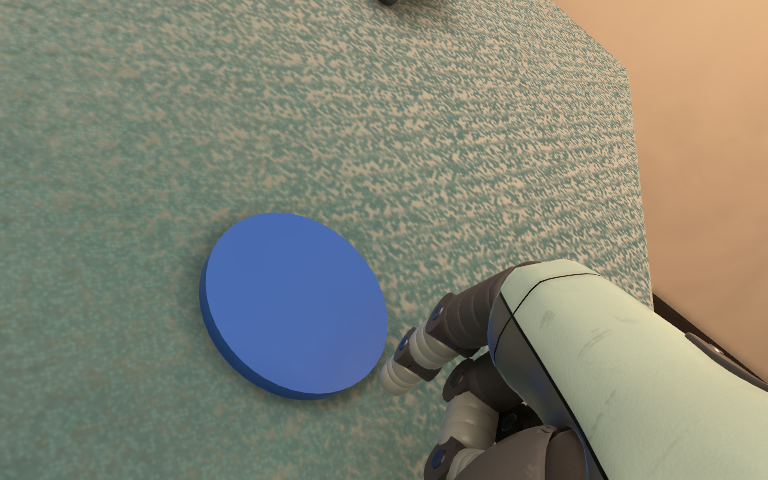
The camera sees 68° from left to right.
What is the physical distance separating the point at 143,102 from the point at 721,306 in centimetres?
200.7

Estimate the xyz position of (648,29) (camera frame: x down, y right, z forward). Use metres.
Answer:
(-0.507, 0.637, 1.371)

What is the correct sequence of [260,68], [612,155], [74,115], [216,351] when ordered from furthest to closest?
[612,155] → [260,68] → [74,115] → [216,351]

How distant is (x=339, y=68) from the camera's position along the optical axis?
0.37 m

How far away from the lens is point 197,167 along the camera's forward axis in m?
0.26

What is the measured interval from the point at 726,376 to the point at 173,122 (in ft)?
0.81

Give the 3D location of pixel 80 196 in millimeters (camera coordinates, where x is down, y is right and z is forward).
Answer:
(-17, -117, 220)

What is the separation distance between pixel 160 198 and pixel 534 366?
18.4 centimetres

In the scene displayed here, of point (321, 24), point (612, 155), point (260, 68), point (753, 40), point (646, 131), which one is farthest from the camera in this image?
point (646, 131)

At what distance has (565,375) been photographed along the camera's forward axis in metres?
0.10

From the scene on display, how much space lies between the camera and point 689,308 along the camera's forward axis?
1883 millimetres

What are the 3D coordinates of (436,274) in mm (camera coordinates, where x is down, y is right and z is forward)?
(19, 29, 314)

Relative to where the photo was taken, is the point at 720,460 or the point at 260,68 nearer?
the point at 720,460

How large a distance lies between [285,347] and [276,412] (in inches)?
0.98

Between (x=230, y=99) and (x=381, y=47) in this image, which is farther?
(x=381, y=47)

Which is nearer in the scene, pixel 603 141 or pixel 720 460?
pixel 720 460

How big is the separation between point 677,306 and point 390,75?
181.2cm

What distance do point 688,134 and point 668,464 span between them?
5.441 ft

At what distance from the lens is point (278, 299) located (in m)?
0.24

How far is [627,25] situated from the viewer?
54.24 inches

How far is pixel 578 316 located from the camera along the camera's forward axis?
10.9cm

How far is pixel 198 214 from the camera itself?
24.7 cm

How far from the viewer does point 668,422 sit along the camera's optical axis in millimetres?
78
